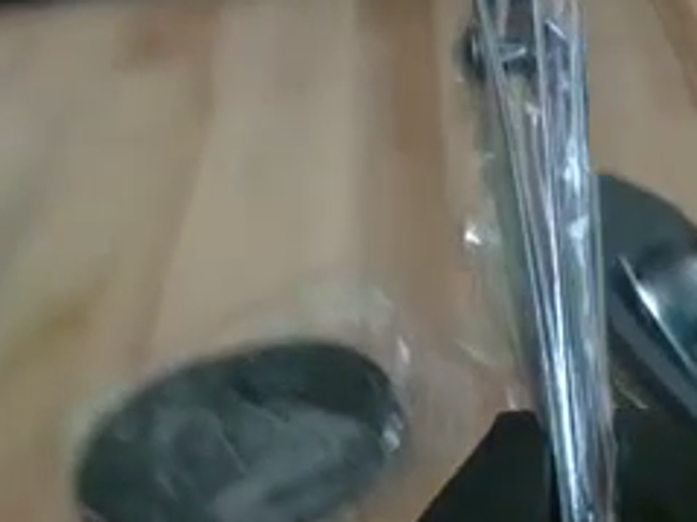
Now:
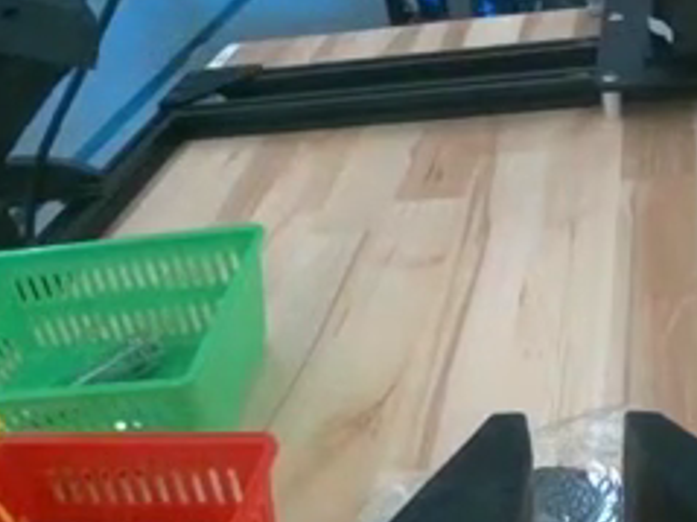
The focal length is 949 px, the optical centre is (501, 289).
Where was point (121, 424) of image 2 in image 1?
out of view
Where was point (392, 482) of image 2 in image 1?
[108, 383]
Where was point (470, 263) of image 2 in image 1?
[191, 137]
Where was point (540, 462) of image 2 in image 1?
[271, 340]
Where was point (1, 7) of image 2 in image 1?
moved
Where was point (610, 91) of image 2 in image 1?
out of view
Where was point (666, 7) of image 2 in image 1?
out of view
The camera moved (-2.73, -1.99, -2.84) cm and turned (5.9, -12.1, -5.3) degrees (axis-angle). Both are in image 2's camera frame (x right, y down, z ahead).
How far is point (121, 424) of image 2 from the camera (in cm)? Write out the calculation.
In image 1: out of view, so can't triangulate
Depth by eye: about 35.6 cm
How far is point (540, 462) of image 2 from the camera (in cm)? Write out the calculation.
In image 1: (271, 340)
Lens distortion: small
With the camera's turn undone = (271, 340) rotated by (-5.9, 12.1, 5.3) degrees = (466, 424)
Disparity in x = 466 - 540 = -74 px
Pixels from centre = 466 - 501 = -35 px
Depth = (focal length * move right - pixels from centre * move ahead) / disparity = (949 * (-2.73) - (-35) * (-2.84)) / (-74) = (-2590.77 - 99.4) / (-74) = -2690.17 / (-74) = 36.4 cm
